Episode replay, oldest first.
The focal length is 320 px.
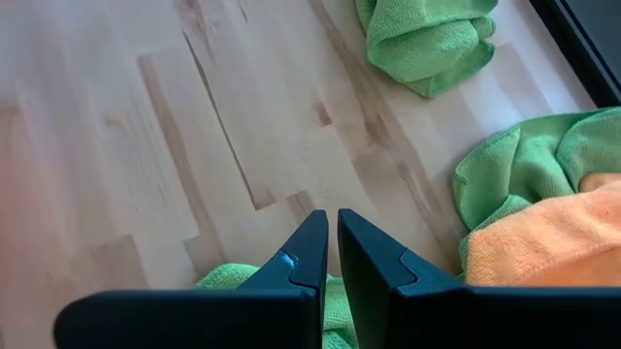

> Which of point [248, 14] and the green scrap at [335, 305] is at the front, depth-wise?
green scrap at [335, 305]
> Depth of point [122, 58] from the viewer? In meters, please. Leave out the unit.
0.255
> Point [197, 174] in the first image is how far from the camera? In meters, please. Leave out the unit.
0.242
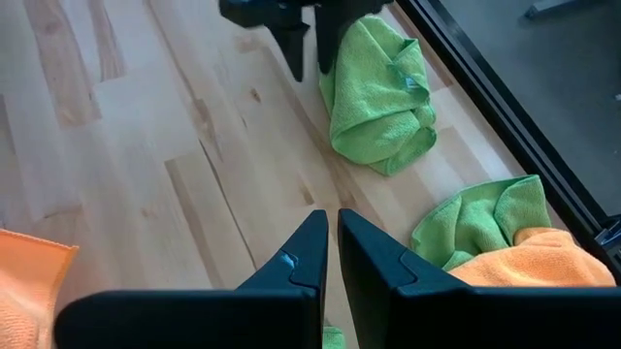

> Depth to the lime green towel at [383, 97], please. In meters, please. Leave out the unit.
0.365
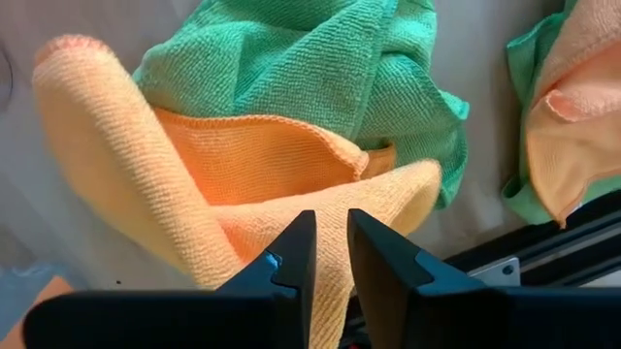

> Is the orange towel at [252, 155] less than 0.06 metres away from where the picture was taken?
No
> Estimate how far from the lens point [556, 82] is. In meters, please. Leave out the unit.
0.180
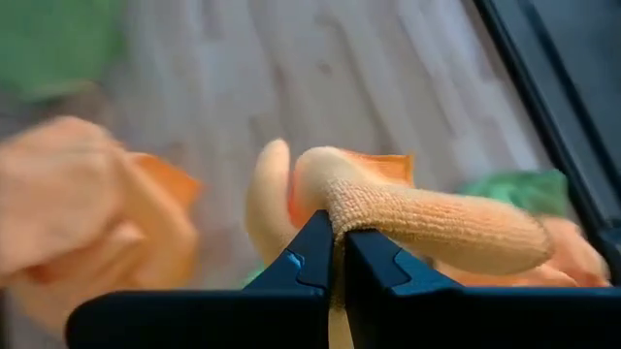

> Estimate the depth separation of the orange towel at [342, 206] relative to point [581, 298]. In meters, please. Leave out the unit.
0.061
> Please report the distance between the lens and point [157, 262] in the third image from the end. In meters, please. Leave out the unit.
0.306
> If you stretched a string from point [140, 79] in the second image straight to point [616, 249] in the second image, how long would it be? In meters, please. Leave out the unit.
0.588
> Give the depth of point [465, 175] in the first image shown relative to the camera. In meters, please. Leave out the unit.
0.263
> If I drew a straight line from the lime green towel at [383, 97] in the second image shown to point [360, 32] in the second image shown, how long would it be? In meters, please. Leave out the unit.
0.081
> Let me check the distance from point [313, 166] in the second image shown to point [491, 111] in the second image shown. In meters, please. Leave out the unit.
0.255
